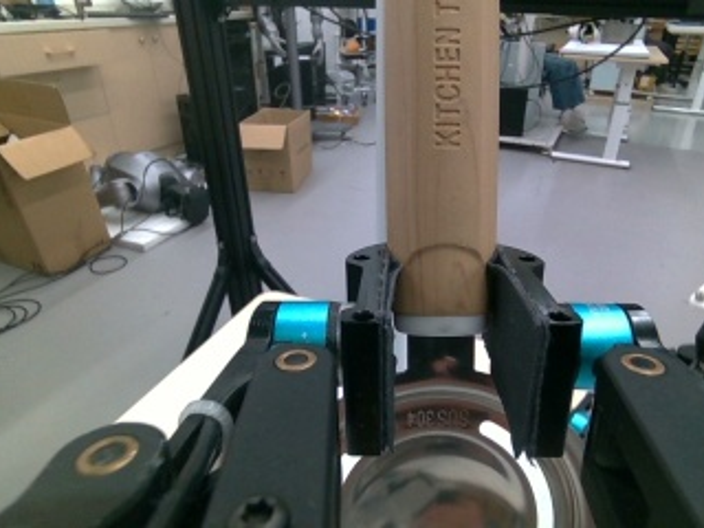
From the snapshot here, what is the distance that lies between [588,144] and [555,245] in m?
1.699

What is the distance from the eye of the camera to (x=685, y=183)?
2699 millimetres

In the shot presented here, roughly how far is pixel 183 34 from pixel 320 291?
0.938m

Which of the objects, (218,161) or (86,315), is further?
(86,315)

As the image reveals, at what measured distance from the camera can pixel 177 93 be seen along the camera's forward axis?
302.5 cm

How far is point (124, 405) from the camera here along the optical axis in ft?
4.357

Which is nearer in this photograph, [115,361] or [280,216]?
[115,361]

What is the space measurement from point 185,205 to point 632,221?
2.144 meters

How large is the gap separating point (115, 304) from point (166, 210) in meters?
0.690

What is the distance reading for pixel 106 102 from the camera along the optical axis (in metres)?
2.608

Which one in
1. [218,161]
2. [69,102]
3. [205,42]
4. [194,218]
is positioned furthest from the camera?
[69,102]

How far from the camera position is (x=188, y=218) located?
2256 mm

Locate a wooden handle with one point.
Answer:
(441, 133)

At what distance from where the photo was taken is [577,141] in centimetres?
341.1

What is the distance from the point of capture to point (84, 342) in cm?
158.1

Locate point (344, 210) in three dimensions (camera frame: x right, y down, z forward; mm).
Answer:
(-32, -271, 2410)

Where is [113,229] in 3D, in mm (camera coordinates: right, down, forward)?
(-1042, -151, 2192)

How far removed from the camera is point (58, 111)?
6.118 ft
